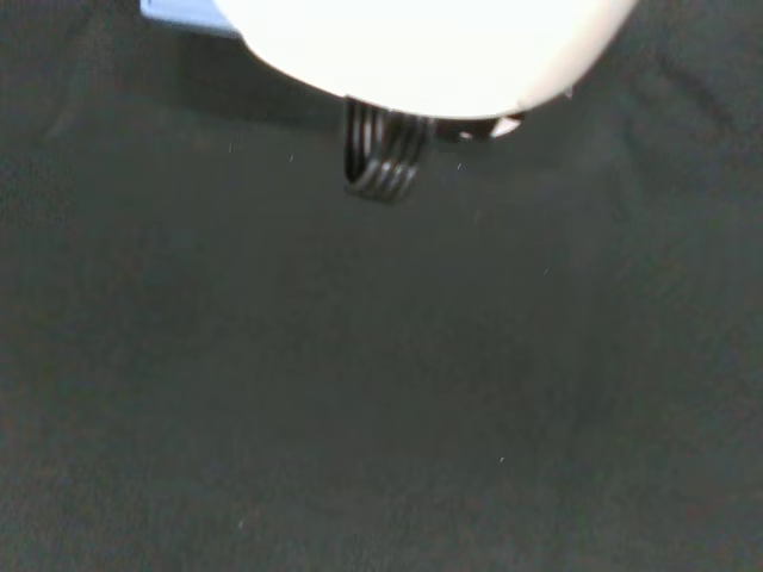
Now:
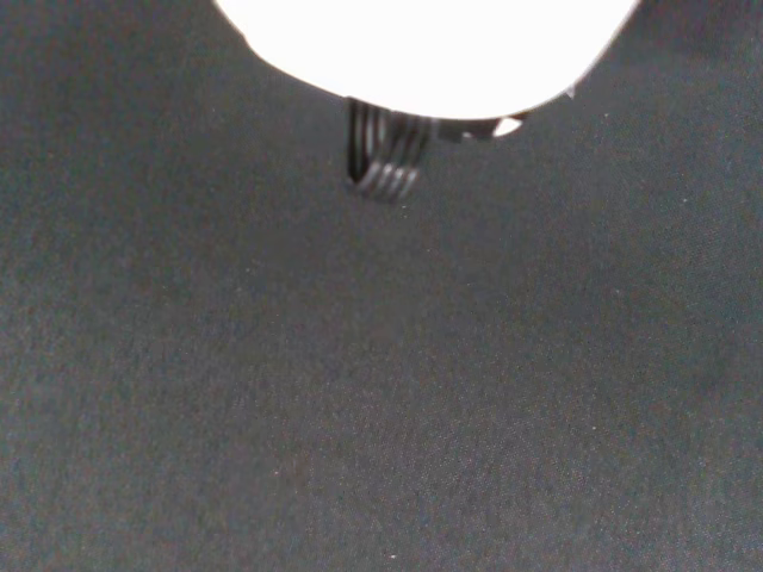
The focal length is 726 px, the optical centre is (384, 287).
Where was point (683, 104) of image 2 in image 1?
[535, 202]
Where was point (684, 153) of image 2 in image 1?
[542, 238]
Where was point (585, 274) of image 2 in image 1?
[478, 337]
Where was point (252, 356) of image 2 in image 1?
[215, 430]
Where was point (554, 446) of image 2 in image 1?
[471, 482]
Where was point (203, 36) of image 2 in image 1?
[171, 189]
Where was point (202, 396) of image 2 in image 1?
[175, 467]
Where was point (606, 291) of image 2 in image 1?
[496, 349]
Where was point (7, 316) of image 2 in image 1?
[18, 415]
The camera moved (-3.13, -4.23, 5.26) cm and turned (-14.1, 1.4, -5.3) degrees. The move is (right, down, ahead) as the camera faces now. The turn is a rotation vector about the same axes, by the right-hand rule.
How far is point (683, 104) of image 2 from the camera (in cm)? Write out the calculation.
In image 1: (535, 202)
Lens distortion: small
Corrected for the turn = (535, 202) rotated by (14.1, -1.4, 5.3) degrees = (541, 28)
Disparity in x = 541 − 683 = -142 px
Pixels from centre = 541 − 384 = 157 px
Depth = (focal length × move right − pixels from centre × move ahead) / disparity = (726 × (-3.13) − 157 × 5.26) / (-142) = (-2272.38 − 825.82) / (-142) = -3098.2 / (-142) = 21.8 cm
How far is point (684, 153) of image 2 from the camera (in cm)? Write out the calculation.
In image 1: (542, 238)
Lens distortion: small
Corrected for the turn = (542, 238) rotated by (14.1, -1.4, 5.3) degrees = (543, 68)
Disparity in x = 543 − 684 = -141 px
Pixels from centre = 543 − 384 = 159 px
Depth = (focal length × move right − pixels from centre × move ahead) / disparity = (726 × (-3.13) − 159 × 5.26) / (-141) = (-2272.38 − 836.34) / (-141) = -3108.72 / (-141) = 22.0 cm
